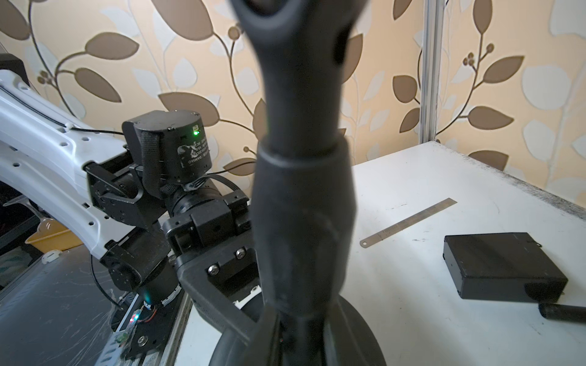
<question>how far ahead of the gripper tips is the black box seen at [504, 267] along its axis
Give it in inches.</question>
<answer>4.9</answer>
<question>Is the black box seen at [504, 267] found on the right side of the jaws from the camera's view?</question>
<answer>Yep</answer>
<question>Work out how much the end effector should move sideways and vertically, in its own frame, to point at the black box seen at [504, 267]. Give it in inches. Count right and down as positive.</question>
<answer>[10.2, 4.7]</answer>
